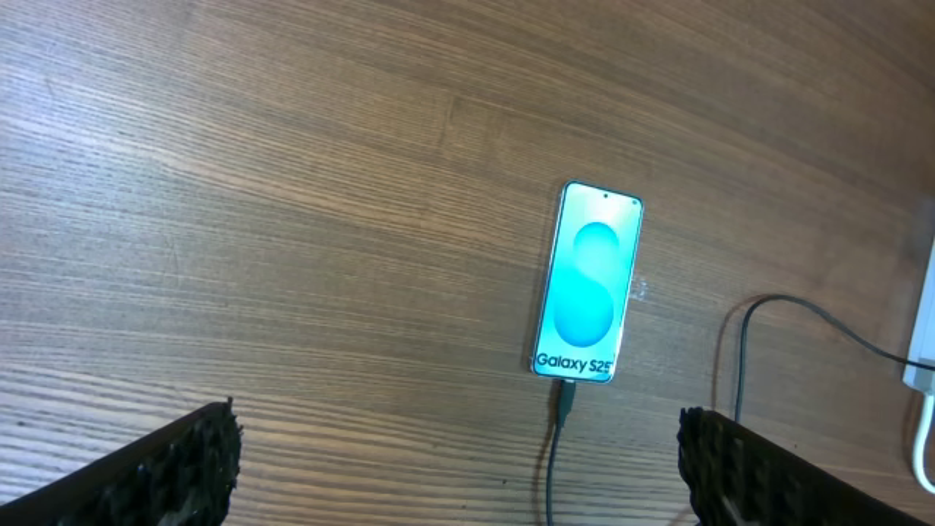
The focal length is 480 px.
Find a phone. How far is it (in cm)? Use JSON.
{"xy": [579, 335], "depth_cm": 35.6}
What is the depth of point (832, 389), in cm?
45.5
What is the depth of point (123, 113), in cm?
26.9
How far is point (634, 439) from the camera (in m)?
0.39
